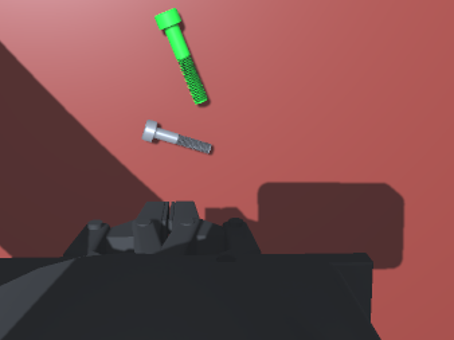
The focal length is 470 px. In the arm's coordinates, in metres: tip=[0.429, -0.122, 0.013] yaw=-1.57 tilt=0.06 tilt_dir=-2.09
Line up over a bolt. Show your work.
Bolt: pixel (172, 137)
Spot straight below the gripper: (169, 147)
Gap right in the picture: about 0.002 m
Gap up in the picture: about 0.008 m
Picture right, in the arm's axes = (cos(yaw), sin(yaw)) = (cos(-1.57), sin(-1.57)) = (0.001, -1.000)
Picture up, in the arm's axes = (-sin(yaw), cos(yaw)) = (1.000, 0.001)
Move = gap right * picture right + gap up * picture up = 0.002 * (0.001, -1.000) + 0.008 * (1.000, 0.001) = (0.008, -0.002) m
Goal = tip + move = (0.429, -0.122) + (0.008, -0.002) = (0.437, -0.124) m
Distance to move = sqrt(0.008^2 + (-0.002)^2) = 0.008 m
Already lined up (within 0.02 m)? 0.008 < 0.02, so yes
